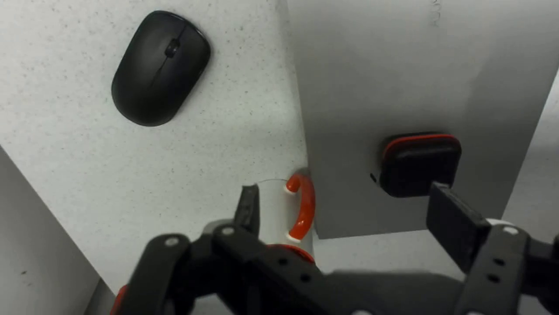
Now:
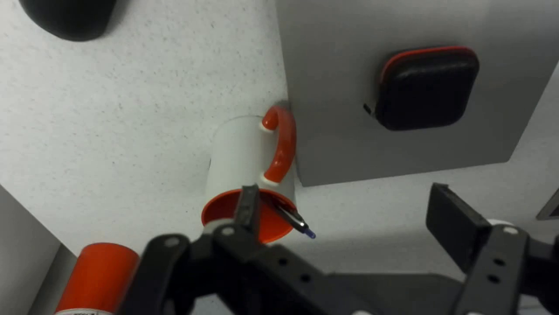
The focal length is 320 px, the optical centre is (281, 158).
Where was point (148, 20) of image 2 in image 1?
[202, 110]
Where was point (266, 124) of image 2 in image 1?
[289, 187]
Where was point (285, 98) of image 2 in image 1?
[306, 166]
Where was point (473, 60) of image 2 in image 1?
[456, 146]
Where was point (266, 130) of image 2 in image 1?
[289, 192]
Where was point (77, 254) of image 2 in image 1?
[115, 293]
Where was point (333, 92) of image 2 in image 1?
[345, 164]
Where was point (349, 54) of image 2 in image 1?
[357, 137]
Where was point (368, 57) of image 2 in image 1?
[373, 138]
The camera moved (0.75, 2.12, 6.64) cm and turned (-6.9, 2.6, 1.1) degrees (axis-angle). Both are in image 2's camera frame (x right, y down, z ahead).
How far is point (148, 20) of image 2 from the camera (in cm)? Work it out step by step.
Match in image 1: (202, 110)
Lens distortion: small
Corrected for the turn = (202, 110) rotated by (6.9, -2.6, -1.1) degrees = (183, 71)
Disparity in y = 71 − 20 = 51 px
Pixels from centre = 71 − 158 = -87 px
Depth = (focal length × move down − pixels from centre × move ahead) / disparity = (320 × 2.12 − (-87) × 6.64) / 51 = (678.4 − (-577.68)) / 51 = 1256.08 / 51 = 24.6 cm
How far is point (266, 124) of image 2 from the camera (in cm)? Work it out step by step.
Match in image 1: (289, 187)
Lens distortion: small
Corrected for the turn = (289, 187) rotated by (6.9, -2.6, -1.1) degrees = (275, 148)
Disparity in y = 148 − 124 = 24 px
Pixels from centre = 148 − 158 = -10 px
Depth = (focal length × move down − pixels from centre × move ahead) / disparity = (320 × 2.12 − (-10) × 6.64) / 24 = (678.4 − (-66.4)) / 24 = 744.8 / 24 = 31.0 cm
